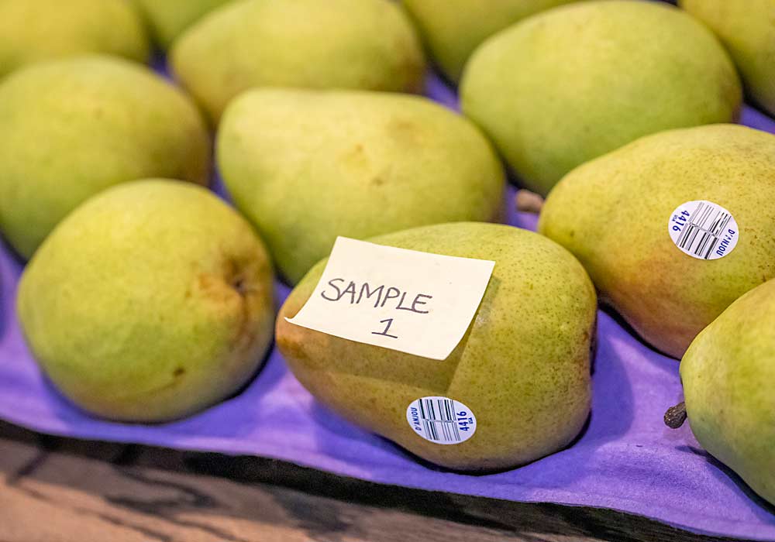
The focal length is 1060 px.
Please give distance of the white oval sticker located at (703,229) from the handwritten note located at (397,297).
approximately 9.6 cm
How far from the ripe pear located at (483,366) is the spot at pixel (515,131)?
approximately 12.5 cm
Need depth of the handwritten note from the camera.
approximately 33.4 cm
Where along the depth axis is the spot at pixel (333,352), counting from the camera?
approximately 34.2 cm
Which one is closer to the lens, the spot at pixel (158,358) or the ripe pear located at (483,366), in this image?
the ripe pear located at (483,366)
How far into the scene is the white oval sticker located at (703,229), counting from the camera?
approximately 32.3 cm
